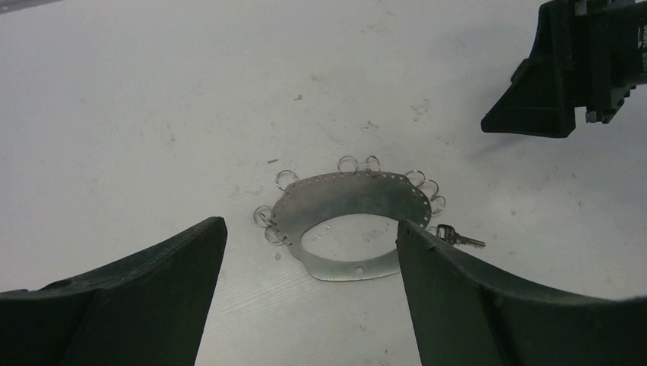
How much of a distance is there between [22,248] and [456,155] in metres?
0.485

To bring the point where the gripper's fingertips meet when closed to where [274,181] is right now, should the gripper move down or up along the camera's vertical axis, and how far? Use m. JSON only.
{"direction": "up", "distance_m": 0.023}

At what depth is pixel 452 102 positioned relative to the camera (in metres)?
0.413

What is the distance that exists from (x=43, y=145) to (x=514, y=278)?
492 millimetres

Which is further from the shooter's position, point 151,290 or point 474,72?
point 474,72

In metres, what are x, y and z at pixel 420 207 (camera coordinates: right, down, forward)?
(0.108, 0.022, 0.362)

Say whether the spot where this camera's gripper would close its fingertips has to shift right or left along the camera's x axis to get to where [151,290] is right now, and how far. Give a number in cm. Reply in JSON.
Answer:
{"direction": "left", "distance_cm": 4.0}

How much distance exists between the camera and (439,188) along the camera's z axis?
370 mm

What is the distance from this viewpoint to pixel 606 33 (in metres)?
0.221

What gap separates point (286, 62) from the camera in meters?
0.435

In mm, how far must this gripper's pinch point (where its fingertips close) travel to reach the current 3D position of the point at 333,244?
203

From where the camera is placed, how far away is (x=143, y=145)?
1.274 ft

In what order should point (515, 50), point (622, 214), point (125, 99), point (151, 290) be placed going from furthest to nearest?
point (515, 50) → point (125, 99) → point (622, 214) → point (151, 290)

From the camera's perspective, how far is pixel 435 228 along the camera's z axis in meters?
0.353

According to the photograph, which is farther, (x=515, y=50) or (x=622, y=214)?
(x=515, y=50)

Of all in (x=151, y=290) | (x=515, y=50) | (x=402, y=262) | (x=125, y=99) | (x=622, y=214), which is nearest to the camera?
(x=151, y=290)

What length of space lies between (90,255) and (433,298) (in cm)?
36.7

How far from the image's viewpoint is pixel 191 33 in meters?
0.453

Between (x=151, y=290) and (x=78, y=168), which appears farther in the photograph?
(x=78, y=168)

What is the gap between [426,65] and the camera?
1.427 ft

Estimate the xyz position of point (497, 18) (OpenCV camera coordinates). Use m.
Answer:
(0.251, -0.241, 0.467)

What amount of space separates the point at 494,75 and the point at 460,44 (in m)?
0.064

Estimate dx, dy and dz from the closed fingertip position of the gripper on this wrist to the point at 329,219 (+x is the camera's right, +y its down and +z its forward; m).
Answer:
(0.013, 0.018, 0.207)

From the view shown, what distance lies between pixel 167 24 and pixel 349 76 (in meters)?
0.269

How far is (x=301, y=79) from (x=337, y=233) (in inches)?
8.11

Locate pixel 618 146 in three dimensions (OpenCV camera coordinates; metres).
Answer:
(0.355, -0.048, 0.391)

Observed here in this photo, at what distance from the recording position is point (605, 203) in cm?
36.5
